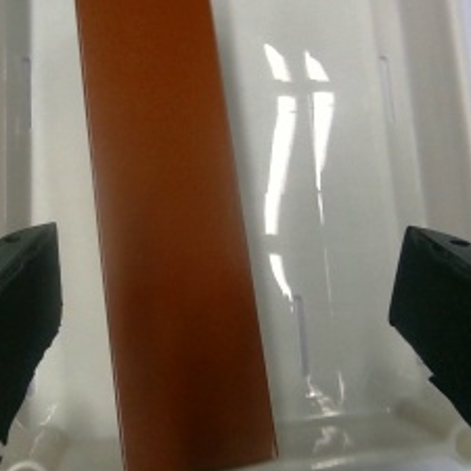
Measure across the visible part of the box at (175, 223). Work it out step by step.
Actual size ~ 4.7 cm
Edges: (99, 233), (242, 215)
Size in the image = sqrt((242 - 99)**2 + (233 - 215)**2) = 144 px
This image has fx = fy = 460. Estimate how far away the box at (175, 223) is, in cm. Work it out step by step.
Distance from the camera = focal length * actual size / size in the image = 460 * 4.7 / 144 = 15.0 cm
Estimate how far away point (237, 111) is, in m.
0.22
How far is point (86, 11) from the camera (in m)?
0.16
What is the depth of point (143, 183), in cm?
15.1
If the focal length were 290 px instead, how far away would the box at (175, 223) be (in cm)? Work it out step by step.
Distance from the camera = focal length * actual size / size in the image = 290 * 4.7 / 144 = 9.5 cm
